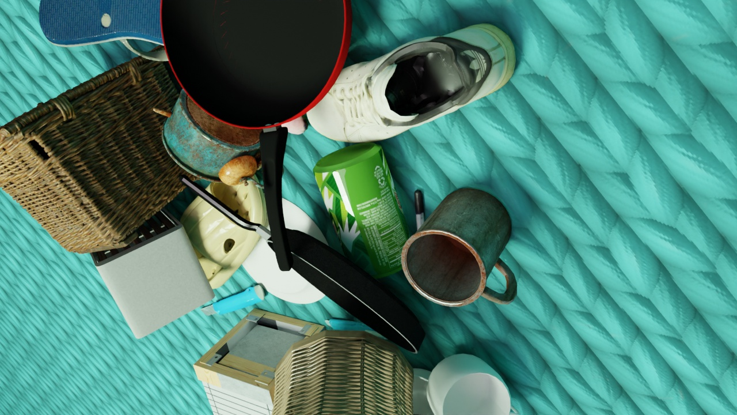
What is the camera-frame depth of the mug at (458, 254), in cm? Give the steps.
Edges: (459, 188), (458, 306)
Real span across the view: about 12.5 cm
Span in the image = sqrt((459 - 458)^2 + (306 - 188)^2) = 118 px
Focal length: about 530 px
Depth = focal length * real span / span in the image = 530 * 12.5 / 118 = 56.1 cm
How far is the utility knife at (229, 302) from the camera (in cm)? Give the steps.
Edges: (206, 315), (264, 289)
Real span across the view: about 10.8 cm
Span in the image = sqrt((264 - 206)^2 + (315 - 289)^2) = 64 px
Depth = focal length * real span / span in the image = 530 * 10.8 / 64 = 89.4 cm
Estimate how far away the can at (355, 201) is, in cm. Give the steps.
Edges: (343, 147), (389, 275)
Real span across the view: about 15.9 cm
Span in the image = sqrt((389 - 343)^2 + (275 - 147)^2) = 136 px
Depth = focal length * real span / span in the image = 530 * 15.9 / 136 = 62.0 cm
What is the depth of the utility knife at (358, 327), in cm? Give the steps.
Edges: (325, 325), (380, 334)
Real span across the view: about 8.1 cm
Span in the image = sqrt((380 - 325)^2 + (334 - 325)^2) = 56 px
Depth = focal length * real span / span in the image = 530 * 8.1 / 56 = 76.7 cm
